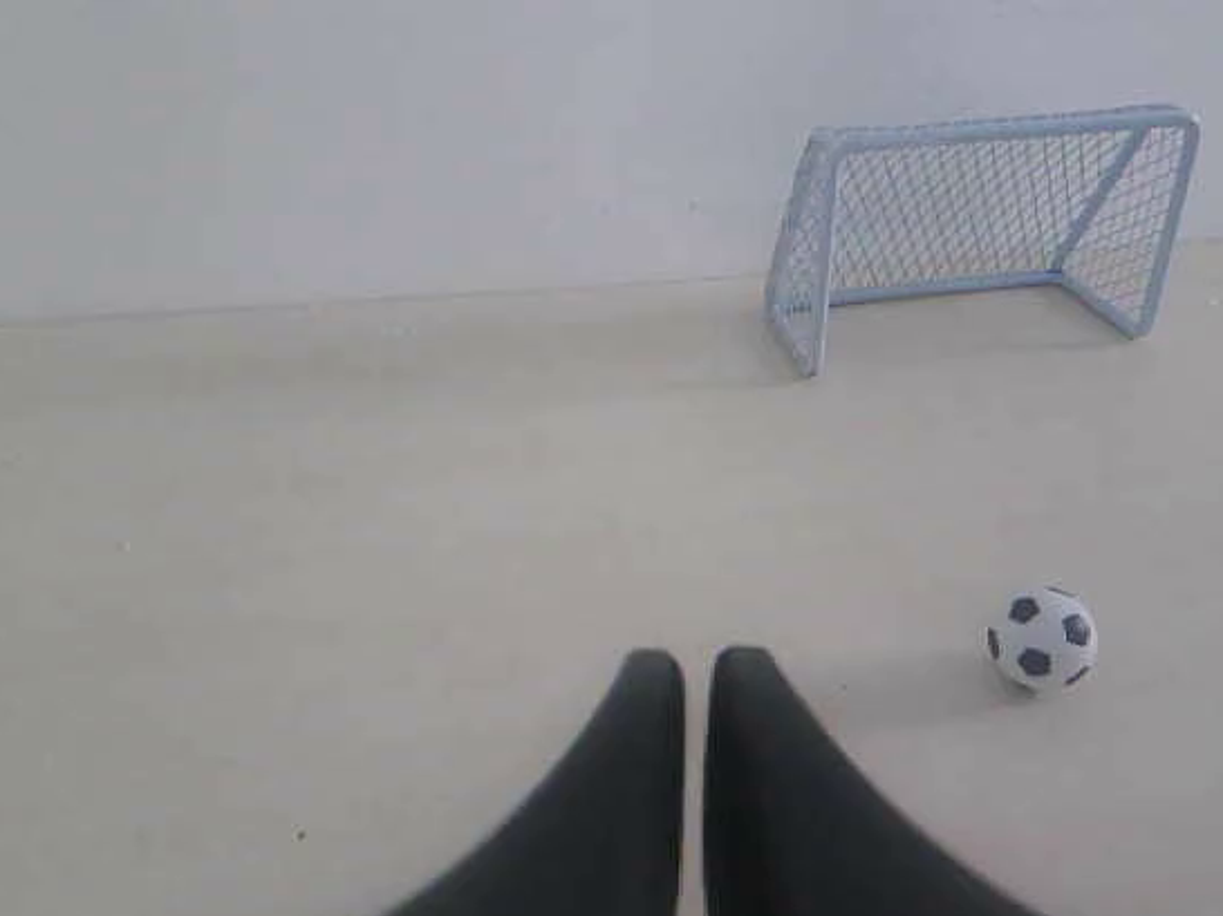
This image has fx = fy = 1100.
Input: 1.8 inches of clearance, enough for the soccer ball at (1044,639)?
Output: yep
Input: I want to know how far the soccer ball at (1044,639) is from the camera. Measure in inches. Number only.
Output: 14.3
